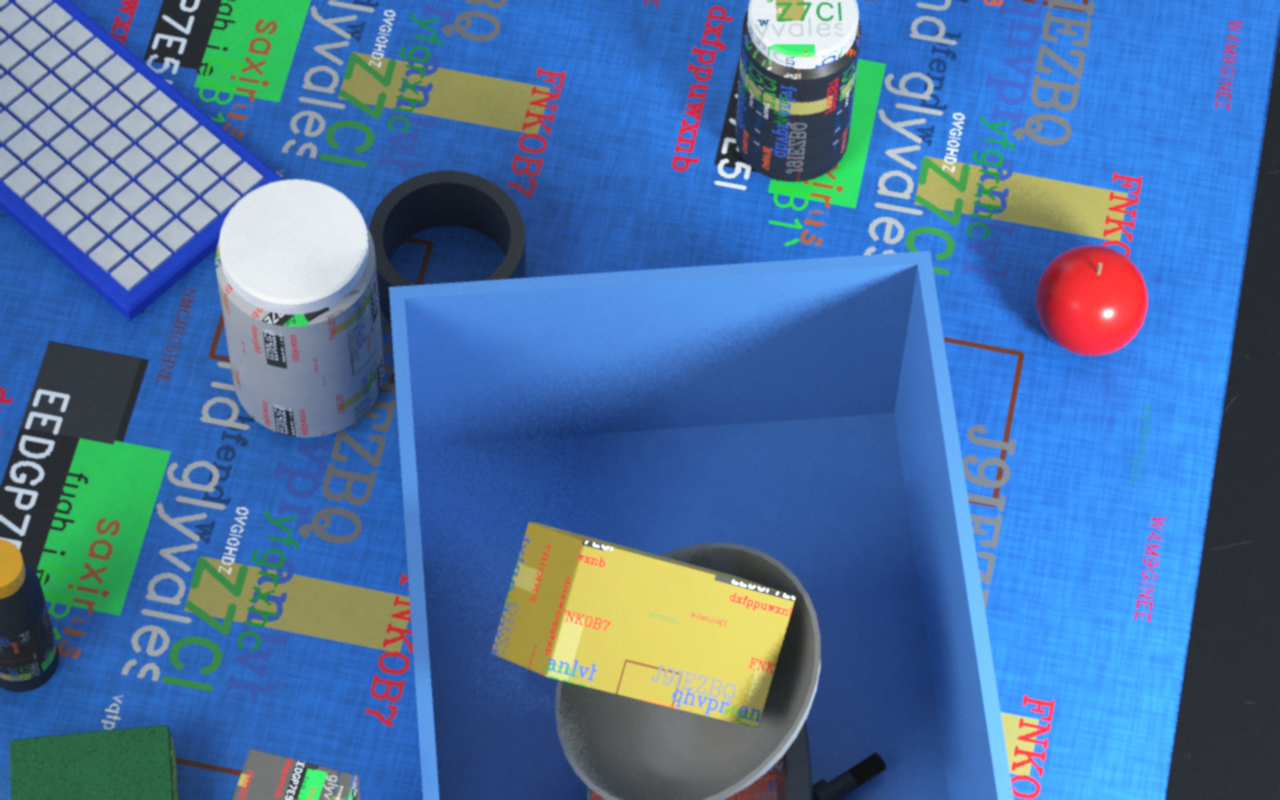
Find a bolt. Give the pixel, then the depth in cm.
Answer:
(849, 779), 206.1 cm

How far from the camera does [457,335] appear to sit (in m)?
2.072

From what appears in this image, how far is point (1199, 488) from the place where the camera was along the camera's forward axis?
2.177 m

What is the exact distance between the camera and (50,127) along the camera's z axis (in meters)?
2.268

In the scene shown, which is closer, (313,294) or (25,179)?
(313,294)

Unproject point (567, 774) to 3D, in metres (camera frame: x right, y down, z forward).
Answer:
(-0.041, 0.210, 2.076)

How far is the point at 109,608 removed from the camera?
2.125m

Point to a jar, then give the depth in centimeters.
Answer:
[300,308], 205.7 centimeters

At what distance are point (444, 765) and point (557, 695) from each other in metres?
0.112

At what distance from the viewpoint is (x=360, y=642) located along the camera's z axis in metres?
2.117

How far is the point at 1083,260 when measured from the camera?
7.165 ft

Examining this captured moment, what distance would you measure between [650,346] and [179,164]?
344 mm

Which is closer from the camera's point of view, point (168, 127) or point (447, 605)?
point (447, 605)

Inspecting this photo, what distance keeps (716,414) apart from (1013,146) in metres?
0.275

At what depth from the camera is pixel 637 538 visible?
2.150m

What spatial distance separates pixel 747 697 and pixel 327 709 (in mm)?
280

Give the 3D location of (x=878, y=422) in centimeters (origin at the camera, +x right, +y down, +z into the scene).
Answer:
(14.1, 1.3, 219.2)

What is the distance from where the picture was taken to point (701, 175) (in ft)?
7.479
